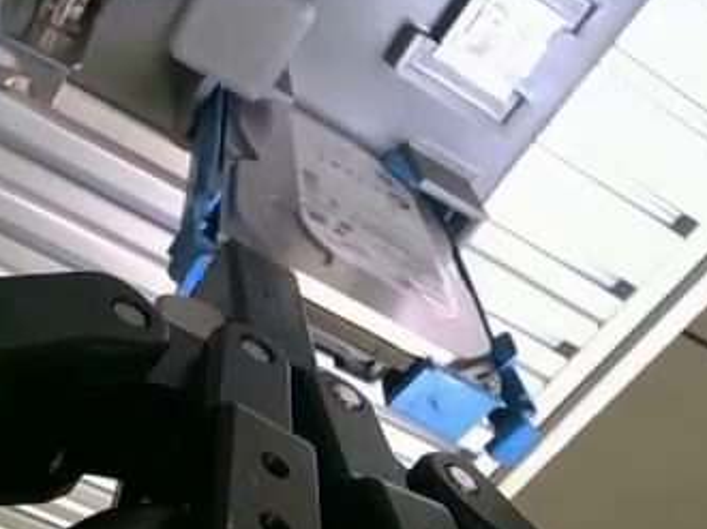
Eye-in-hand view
Estimate the camera's range to the spot at (360, 106). Round it. Say it as you would aloud.
Thirty-six centimetres
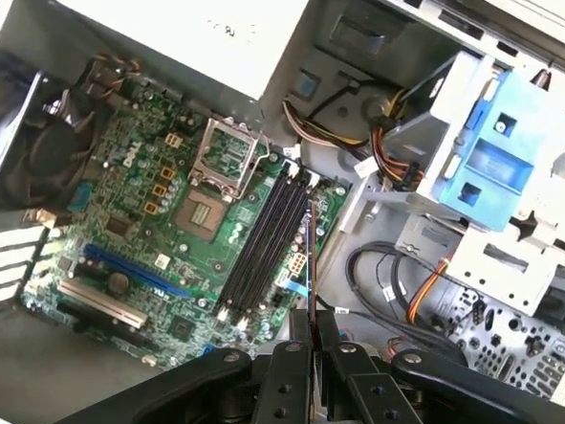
Estimate the camera's range to the spot at (446, 108). Round it. Say it as you would aloud.
Twenty-two centimetres
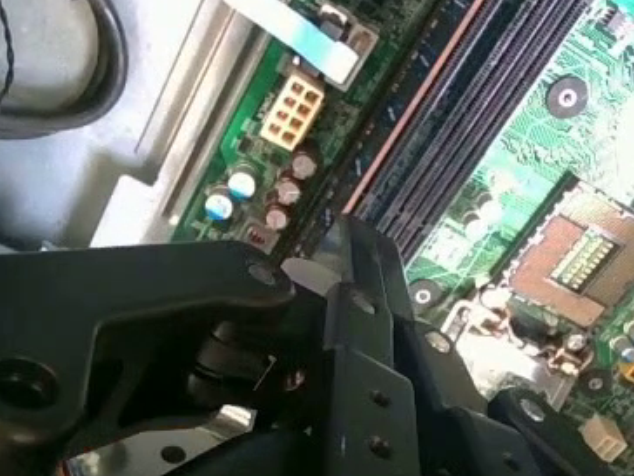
Estimate the camera's range to the spot at (267, 435). Round it. Say it as you would aloud.
Nine centimetres
